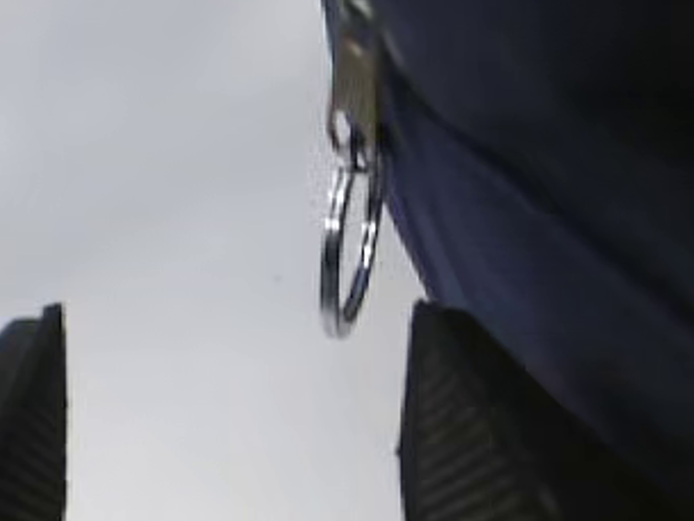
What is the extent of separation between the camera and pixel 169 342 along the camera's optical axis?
0.237 metres

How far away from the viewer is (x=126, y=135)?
0.892ft

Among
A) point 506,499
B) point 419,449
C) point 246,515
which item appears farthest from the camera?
point 246,515

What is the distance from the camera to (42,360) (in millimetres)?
103

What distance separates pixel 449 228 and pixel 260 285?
0.341ft

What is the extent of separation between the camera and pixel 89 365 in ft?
0.777

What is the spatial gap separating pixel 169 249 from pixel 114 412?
0.040 metres

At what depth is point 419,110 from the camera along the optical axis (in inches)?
5.17

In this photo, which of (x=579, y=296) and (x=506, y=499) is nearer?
(x=506, y=499)

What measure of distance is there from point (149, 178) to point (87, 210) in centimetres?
1.6

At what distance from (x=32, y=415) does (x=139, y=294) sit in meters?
0.145

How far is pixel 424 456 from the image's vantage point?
0.112m

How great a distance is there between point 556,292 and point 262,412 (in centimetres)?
10.6

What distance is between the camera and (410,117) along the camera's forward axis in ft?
0.442

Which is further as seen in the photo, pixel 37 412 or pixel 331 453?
pixel 331 453

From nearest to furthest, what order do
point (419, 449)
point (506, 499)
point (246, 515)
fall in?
point (506, 499), point (419, 449), point (246, 515)

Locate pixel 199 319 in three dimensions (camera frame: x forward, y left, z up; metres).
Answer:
(0.239, 0.032, -0.013)

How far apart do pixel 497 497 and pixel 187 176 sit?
0.181 m

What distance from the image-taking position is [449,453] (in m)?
0.104

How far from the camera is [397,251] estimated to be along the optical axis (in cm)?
23.9

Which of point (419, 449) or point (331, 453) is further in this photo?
point (331, 453)

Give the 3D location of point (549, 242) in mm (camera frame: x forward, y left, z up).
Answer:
(126, -22, 2)

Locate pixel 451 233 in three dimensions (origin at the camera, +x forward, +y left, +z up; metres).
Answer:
(0.142, -0.013, 0.004)
